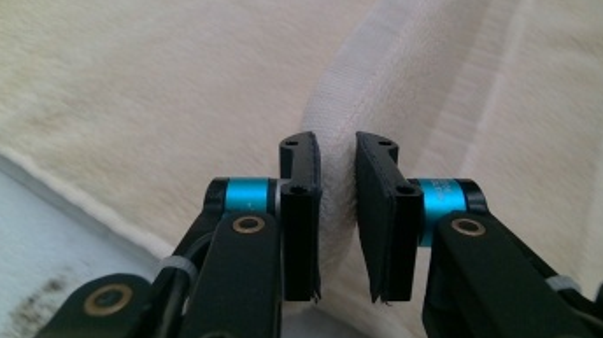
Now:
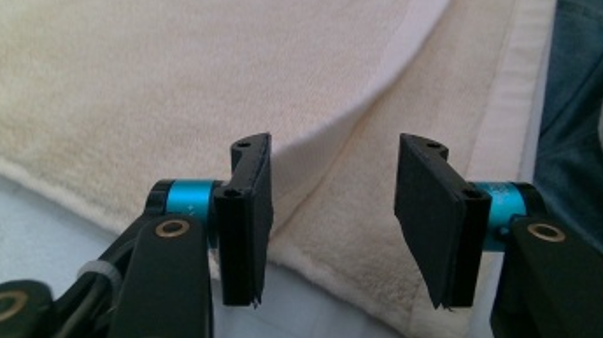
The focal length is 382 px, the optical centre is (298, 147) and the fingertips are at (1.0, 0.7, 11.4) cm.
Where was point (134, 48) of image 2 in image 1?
[225, 95]
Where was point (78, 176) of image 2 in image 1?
[171, 226]
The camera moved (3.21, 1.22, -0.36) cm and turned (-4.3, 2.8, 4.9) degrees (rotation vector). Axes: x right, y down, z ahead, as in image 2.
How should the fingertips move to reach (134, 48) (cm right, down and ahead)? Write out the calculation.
Match in image 1: (225, 95)
Lens distortion: small
Corrected for the turn = (225, 95) rotated by (4.3, -2.8, -4.9) degrees = (199, 72)
Disparity in x = 199 - 134 = 65 px
Pixels from centre = 199 - 298 = -99 px
Depth = (focal length * move right - pixels from centre * move ahead) / disparity = (382 * 3.21 - (-99) * (-0.36)) / 65 = (1226.22 - 35.64) / 65 = 1190.58 / 65 = 18.3 cm
Right of the camera = (x - centre x) * depth / focal length = (134 - 298) * 18.3 / 382 = -7.9 cm
Down from the camera = (y - centre y) * depth / focal length = (48 - 147) * 18.3 / 382 = -4.7 cm
Offset = (right, down, depth) - fingertips = (-7.9, -4.7, 18.3) - (1.0, 0.7, 11.4) = (-8.9, -5.4, 6.9) cm
Between the fingers? no
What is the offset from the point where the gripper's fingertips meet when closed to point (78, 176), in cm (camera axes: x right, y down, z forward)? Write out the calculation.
Match in image 1: (171, 226)
Lens distortion: small
Corrected for the turn = (171, 226) rotated by (4.3, -2.8, -4.9) degrees = (158, 209)
Disparity in x = 158 - 78 = 80 px
Pixels from centre = 158 - 298 = -140 px
Depth = (focal length * move right - pixels from centre * move ahead) / disparity = (382 * 3.21 - (-140) * (-0.36)) / 80 = (1226.22 - 50.4) / 80 = 1175.82 / 80 = 14.7 cm
Right of the camera = (x - centre x) * depth / focal length = (78 - 298) * 14.7 / 382 = -8.5 cm
Down from the camera = (y - centre y) * depth / focal length = (176 - 147) * 14.7 / 382 = 1.1 cm
Offset = (right, down, depth) - fingertips = (-8.5, 1.1, 14.7) - (1.0, 0.7, 11.4) = (-9.5, 0.4, 3.3) cm
Between the fingers? no
